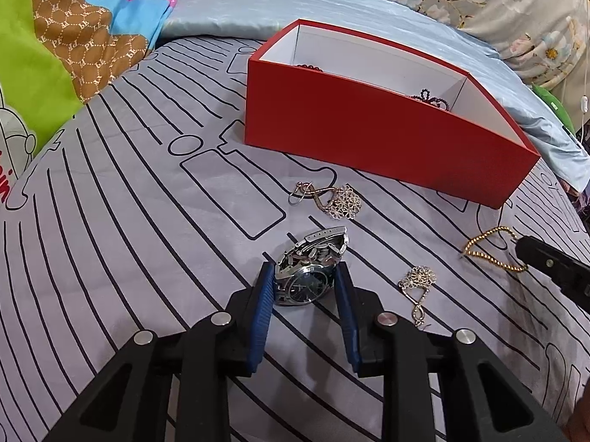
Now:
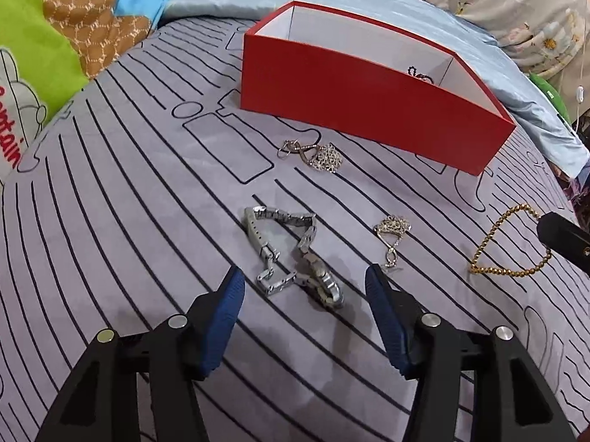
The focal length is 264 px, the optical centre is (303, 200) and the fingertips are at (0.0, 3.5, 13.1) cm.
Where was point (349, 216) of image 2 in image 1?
[372, 272]
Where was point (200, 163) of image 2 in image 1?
[201, 213]
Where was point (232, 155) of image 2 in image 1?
[238, 203]
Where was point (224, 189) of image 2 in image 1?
[230, 246]
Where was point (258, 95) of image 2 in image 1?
[265, 128]
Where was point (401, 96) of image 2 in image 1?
[417, 126]
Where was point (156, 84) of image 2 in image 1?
[151, 113]
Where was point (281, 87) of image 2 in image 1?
[290, 121]
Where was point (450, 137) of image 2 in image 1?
[472, 171]
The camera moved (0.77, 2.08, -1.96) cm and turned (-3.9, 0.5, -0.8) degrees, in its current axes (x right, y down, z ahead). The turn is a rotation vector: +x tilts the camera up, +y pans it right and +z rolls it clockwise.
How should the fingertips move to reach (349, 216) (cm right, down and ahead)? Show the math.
Match in image 1: (372, 272)
Lens distortion: too large to triangulate
Estimated depth ≈ 16.1 cm
Right of the camera = (x − centre x) × depth / focal length = (349 − 303) × 16.1 / 264 = 2.8 cm
Down from the camera = (y − centre y) × depth / focal length = (216 − 200) × 16.1 / 264 = 1.0 cm
From the fingertips = (right, down, depth) − fingertips = (2.8, 1.0, 16.1) − (0.0, 3.5, 13.1) = (2.8, -2.5, 3.0) cm
Would closing now pinch that exact spot? no
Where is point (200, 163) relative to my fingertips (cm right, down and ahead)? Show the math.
Match in image 1: (201, 213)
Lens distortion: too large to triangulate
Estimated depth ≈ 16.2 cm
Right of the camera ≈ -6.8 cm
Down from the camera ≈ -2.4 cm
From the fingertips = (right, down, depth) − fingertips = (-6.8, -2.4, 16.2) − (0.0, 3.5, 13.1) = (-6.8, -5.9, 3.1) cm
Would closing now pinch that exact spot? no
